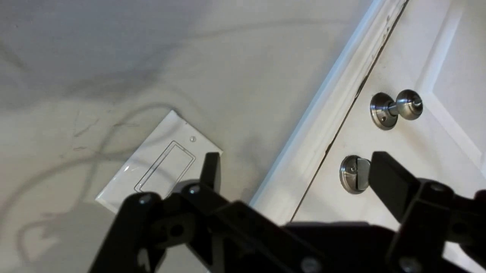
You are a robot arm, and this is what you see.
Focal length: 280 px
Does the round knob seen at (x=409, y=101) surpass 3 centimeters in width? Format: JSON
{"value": true}
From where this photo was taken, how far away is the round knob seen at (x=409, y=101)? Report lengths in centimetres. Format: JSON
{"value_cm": 47.4}
